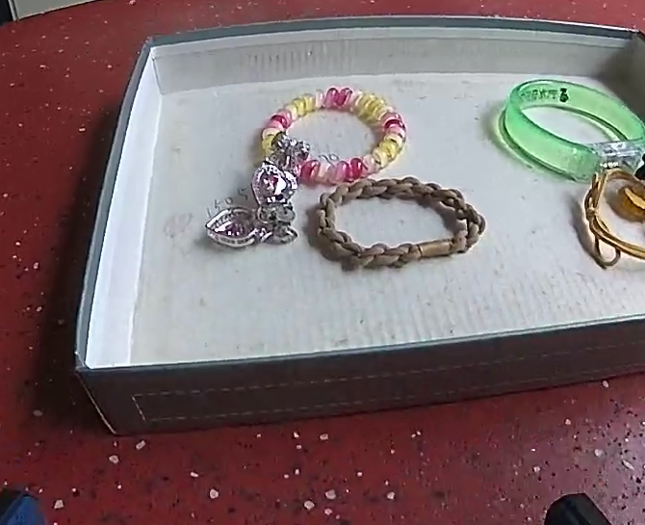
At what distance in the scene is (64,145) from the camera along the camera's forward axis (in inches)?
11.32

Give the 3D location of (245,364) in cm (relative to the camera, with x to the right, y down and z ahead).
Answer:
(-1.9, 2.5, 14.6)

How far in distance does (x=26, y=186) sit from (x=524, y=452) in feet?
0.813

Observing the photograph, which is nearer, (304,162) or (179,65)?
(304,162)

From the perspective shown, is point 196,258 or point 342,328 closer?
point 342,328

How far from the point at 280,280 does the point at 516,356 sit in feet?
0.288

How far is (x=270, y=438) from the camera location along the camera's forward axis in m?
0.171

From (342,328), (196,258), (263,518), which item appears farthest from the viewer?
(196,258)

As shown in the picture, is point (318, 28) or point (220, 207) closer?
point (220, 207)

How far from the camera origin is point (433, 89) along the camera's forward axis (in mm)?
309

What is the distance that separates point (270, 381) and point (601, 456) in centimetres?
10.5

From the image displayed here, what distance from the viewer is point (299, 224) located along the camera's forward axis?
0.229 meters

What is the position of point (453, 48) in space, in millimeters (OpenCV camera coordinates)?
(74, -121, 315)

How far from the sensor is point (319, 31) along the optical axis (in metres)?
0.301

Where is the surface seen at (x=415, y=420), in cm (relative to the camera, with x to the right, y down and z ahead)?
(2.9, 4.8, 17.5)

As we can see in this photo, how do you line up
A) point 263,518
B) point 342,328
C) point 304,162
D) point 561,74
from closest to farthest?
point 263,518, point 342,328, point 304,162, point 561,74

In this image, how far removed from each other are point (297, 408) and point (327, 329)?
3.5cm

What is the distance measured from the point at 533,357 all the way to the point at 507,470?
34 mm

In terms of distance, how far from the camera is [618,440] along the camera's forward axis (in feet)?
0.549

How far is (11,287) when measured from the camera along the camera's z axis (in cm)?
21.8

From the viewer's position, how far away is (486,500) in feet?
0.511

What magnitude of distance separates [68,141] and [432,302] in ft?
0.683

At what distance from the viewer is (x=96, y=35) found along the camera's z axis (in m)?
0.393
